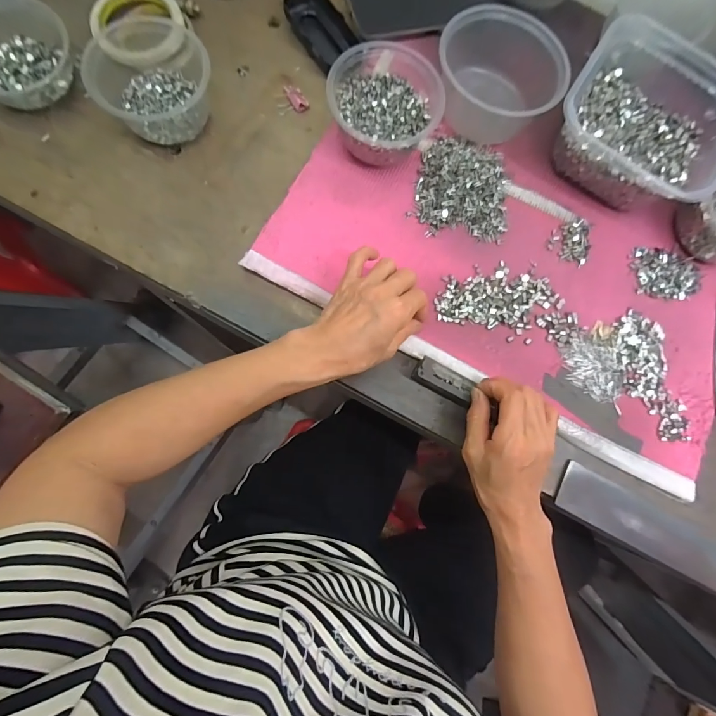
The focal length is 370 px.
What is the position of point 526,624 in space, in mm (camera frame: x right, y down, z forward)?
(144, 227, 318)

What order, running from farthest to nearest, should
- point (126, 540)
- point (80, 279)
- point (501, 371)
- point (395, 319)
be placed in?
point (80, 279), point (126, 540), point (501, 371), point (395, 319)

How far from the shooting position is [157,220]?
15.65 inches

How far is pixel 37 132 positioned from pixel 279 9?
0.312 metres

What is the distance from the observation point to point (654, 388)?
0.402 m

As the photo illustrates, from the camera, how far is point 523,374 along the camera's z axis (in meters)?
0.396

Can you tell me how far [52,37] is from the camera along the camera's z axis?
0.394 meters

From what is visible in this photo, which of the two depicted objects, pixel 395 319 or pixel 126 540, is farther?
pixel 126 540

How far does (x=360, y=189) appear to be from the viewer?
1.352 feet

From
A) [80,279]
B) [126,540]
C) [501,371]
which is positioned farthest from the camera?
[80,279]

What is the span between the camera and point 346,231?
40.3 centimetres

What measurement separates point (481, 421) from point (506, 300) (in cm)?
14.2

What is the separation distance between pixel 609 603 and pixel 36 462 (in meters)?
1.163

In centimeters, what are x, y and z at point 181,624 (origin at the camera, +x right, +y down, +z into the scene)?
(-9.9, 15.0, 21.1)

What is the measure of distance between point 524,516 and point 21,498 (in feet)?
1.230

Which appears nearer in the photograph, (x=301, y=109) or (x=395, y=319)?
(x=395, y=319)

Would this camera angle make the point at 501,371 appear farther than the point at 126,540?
No

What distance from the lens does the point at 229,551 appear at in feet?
1.382

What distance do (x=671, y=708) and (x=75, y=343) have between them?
111.9cm

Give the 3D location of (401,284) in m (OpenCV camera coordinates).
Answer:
(0.039, -0.066, 0.338)

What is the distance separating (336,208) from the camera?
405 millimetres

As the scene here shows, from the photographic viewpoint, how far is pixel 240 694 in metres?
0.188

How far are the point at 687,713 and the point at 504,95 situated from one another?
723 millimetres
